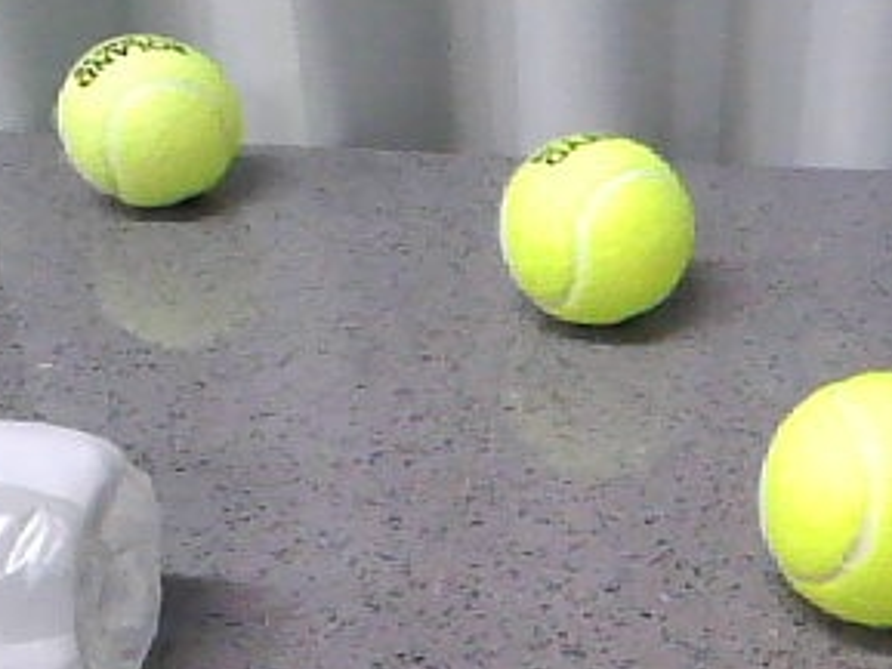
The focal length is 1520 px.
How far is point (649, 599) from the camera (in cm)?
41.3
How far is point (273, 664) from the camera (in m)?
0.389
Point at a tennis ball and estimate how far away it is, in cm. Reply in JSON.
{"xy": [887, 473], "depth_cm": 37.0}
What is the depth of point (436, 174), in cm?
65.8
